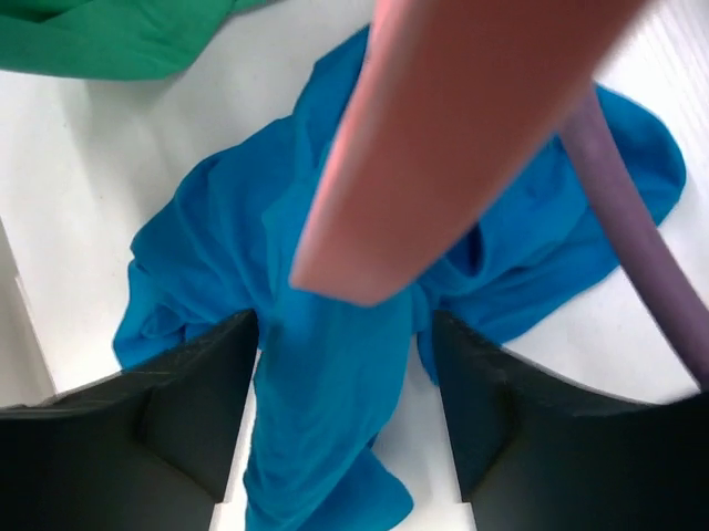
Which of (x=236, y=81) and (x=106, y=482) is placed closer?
(x=106, y=482)

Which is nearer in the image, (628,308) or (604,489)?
(604,489)

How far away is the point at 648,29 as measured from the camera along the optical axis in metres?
0.24

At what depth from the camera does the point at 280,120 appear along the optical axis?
1.037 ft

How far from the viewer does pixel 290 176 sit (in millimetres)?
298

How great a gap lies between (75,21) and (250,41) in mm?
161

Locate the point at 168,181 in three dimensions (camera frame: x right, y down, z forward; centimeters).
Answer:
(-17.0, -8.1, 38.8)

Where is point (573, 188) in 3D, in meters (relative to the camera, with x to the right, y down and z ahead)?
(0.118, -0.045, 0.235)

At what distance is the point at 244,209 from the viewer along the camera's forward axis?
12.49 inches

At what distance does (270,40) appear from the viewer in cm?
33.4

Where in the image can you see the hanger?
(443, 133)

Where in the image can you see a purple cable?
(632, 221)

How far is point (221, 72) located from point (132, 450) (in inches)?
13.91

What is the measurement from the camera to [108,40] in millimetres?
360

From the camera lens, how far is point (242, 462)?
1.270 feet

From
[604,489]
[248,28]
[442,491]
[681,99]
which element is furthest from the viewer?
[248,28]

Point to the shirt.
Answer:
(332,377)

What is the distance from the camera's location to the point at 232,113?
0.35 m

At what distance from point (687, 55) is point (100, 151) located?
47.0 centimetres

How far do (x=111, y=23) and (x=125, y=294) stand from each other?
243 millimetres
